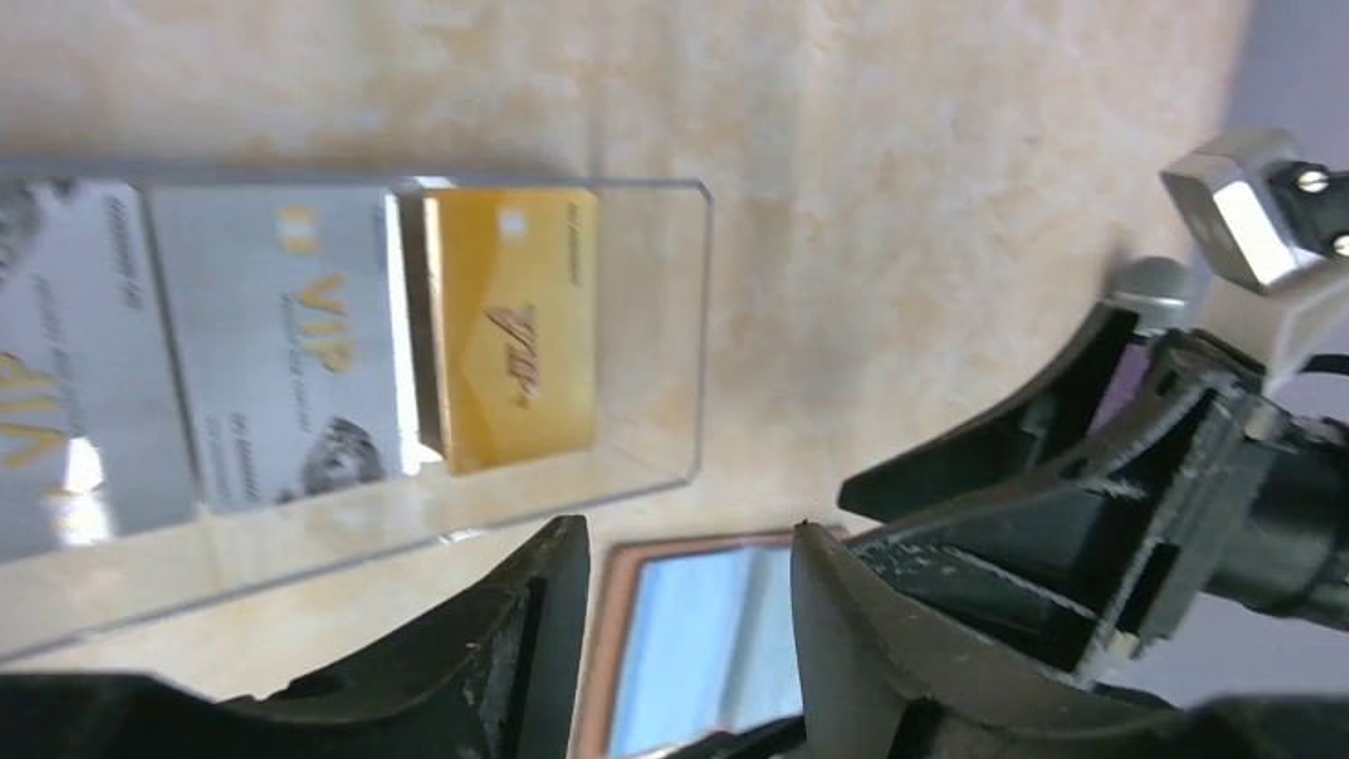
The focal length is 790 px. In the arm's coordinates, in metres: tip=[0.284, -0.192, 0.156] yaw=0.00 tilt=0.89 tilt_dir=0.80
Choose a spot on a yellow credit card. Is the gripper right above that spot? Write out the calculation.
Yellow credit card: at (512, 237)
Spot straight below the gripper: (418, 416)
Error right in the picture: about 0.030 m
Error up in the picture: about 0.053 m
Picture right, in the arm's axes = (cos(yaw), sin(yaw)) = (cos(0.00), sin(0.00)) = (1.000, 0.000)
Picture up, in the arm's axes = (-sin(yaw), cos(yaw)) = (0.000, 1.000)
Move = error right * picture right + error up * picture up = 0.030 * (1.000, 0.000) + 0.053 * (0.000, 1.000) = (0.030, 0.053) m
Target = tip + move = (0.284, -0.192) + (0.030, 0.053) = (0.314, -0.139) m
Length of the move = sqrt(0.030^2 + 0.053^2) = 0.061 m
Lined up (within 0.02 m)? 0.061 >= 0.02, so no
